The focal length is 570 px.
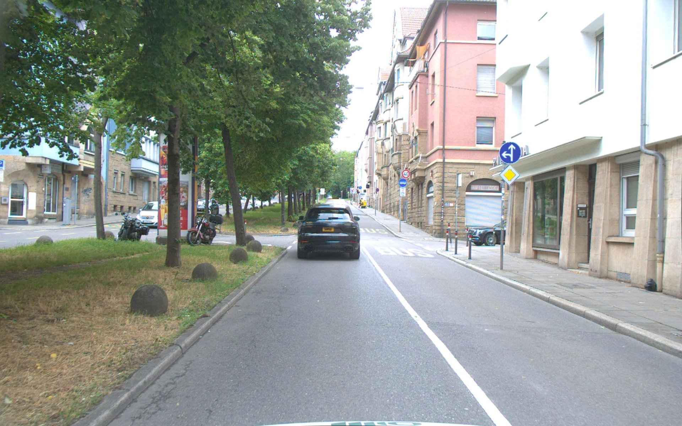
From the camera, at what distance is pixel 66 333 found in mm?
6214

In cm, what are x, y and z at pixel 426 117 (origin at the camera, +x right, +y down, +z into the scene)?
(580, -636, 4149)

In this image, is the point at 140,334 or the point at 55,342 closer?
the point at 55,342

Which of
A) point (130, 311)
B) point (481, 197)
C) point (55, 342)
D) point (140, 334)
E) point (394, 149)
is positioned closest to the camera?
point (55, 342)

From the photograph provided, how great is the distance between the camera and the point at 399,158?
56.3 metres

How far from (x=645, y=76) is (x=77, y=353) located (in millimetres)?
11588

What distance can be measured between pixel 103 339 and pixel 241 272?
6.85 metres

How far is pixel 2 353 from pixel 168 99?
3.27 metres

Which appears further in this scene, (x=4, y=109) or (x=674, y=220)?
(x=674, y=220)

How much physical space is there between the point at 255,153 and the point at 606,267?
12338 mm

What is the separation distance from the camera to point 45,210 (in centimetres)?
3699

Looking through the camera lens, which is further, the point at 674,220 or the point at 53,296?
the point at 674,220

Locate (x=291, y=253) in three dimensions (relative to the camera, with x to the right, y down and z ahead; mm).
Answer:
(-1937, 1472, 20154)

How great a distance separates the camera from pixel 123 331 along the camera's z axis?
660 centimetres

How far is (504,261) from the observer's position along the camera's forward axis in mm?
18022

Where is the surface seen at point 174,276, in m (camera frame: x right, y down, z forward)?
(-3.39, 1.25, 11.31)

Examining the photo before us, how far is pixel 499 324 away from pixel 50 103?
11637 mm

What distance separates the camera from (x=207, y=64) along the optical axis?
1237 centimetres

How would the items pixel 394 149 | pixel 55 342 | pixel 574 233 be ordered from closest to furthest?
pixel 55 342, pixel 574 233, pixel 394 149

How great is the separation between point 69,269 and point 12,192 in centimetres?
2794

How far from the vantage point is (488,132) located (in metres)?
37.2

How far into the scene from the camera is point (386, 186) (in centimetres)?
7213

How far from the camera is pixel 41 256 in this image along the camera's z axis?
1406 centimetres
